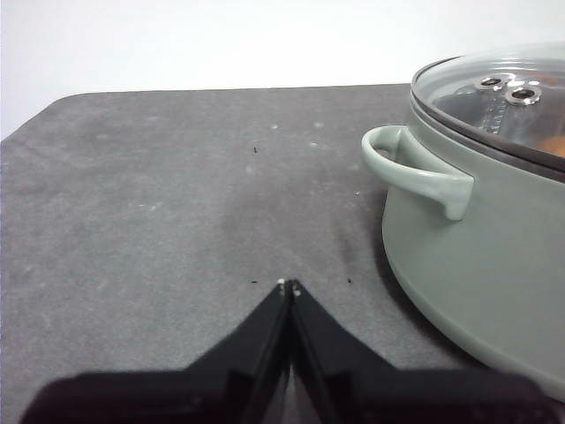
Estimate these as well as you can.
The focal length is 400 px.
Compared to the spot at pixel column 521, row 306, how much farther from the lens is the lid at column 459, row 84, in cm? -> The lid at column 459, row 84 sits 10.4 centimeters further back.
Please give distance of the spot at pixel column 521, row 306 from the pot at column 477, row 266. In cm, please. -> About 2.7 centimeters apart.
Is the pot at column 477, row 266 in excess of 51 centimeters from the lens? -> No
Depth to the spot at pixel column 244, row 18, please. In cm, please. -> About 69.2 centimeters.
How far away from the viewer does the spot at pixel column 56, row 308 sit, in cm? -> Around 29.1 centimeters.
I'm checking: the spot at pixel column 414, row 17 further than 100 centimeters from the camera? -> No
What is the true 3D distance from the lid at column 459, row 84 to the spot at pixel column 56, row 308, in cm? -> roughly 33.6 centimeters
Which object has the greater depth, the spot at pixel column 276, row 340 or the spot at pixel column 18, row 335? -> I'd go with the spot at pixel column 18, row 335.
